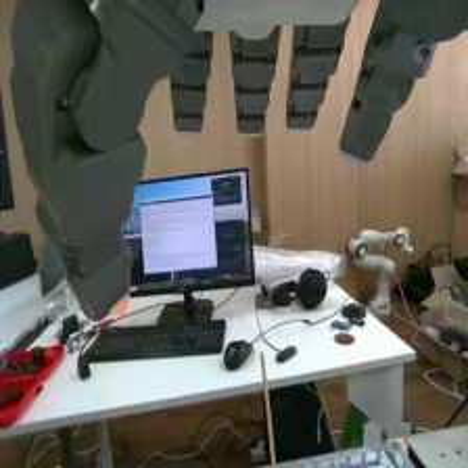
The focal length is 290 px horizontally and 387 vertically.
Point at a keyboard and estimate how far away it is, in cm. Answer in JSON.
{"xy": [151, 341], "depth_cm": 92.0}
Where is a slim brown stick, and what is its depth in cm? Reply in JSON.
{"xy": [266, 393], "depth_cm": 35.1}
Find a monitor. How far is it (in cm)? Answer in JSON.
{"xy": [186, 235], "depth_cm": 106.2}
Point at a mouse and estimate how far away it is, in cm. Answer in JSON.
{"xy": [237, 354], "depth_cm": 78.6}
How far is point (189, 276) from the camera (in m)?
1.06
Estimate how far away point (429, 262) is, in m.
2.96
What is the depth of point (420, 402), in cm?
175.6
